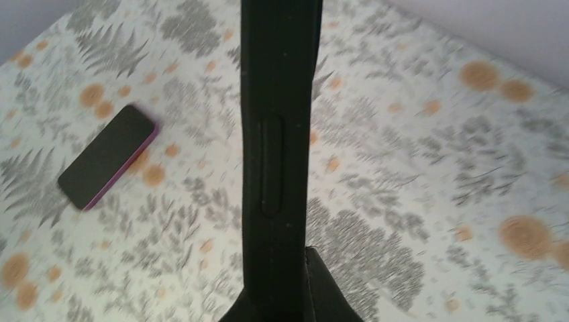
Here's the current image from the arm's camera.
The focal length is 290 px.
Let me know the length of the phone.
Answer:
14.3cm
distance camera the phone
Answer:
37.0cm
